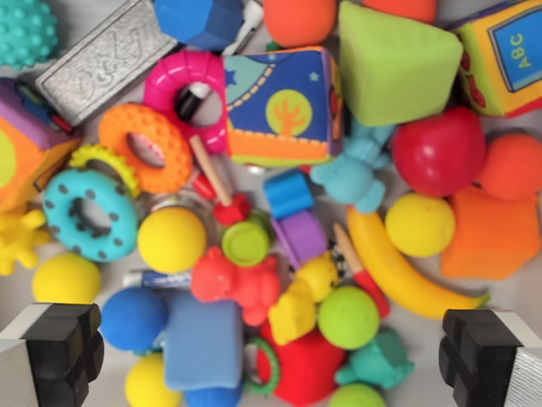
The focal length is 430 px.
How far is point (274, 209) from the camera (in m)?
0.411
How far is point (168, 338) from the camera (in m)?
0.443
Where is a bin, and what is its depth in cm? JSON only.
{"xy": [508, 292], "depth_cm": 46.7}
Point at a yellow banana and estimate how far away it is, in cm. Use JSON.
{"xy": [394, 267], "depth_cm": 42.4}
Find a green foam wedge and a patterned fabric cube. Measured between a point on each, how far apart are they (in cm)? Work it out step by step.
Green foam wedge: at (396, 61), depth ~ 31.4 cm
Patterned fabric cube: at (284, 106), depth ~ 31.4 cm
Difference in the image plane ~ 8.8 cm
Depth difference = 31.4 - 31.4 = 0.0 cm
Total distance = sqrt(difference in the image plane**2 + depth difference**2) = sqrt(8.8**2 + 0.0**2) = 8.8 cm
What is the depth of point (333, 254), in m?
0.452
